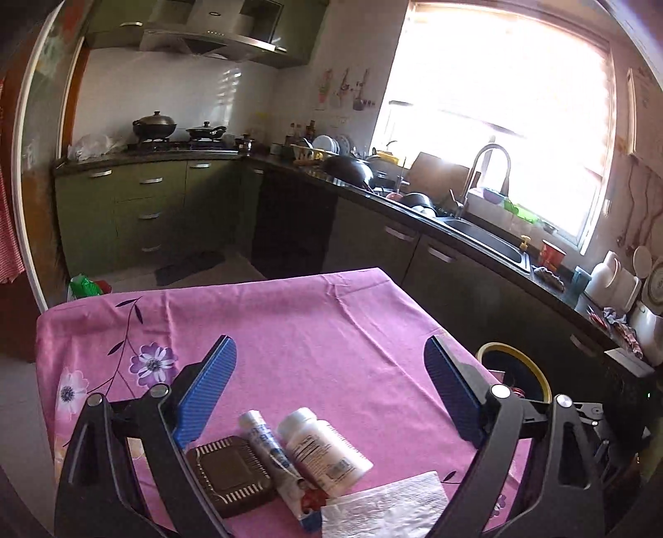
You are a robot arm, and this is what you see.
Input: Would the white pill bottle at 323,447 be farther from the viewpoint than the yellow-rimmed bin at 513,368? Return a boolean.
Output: false
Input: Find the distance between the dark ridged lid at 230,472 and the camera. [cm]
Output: 13.7cm
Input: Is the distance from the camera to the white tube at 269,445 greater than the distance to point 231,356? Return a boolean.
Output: true
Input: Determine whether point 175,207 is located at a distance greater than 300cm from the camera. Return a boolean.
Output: false
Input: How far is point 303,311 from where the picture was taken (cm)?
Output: 37.5cm
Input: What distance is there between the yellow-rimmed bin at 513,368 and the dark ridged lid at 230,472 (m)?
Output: 0.632m
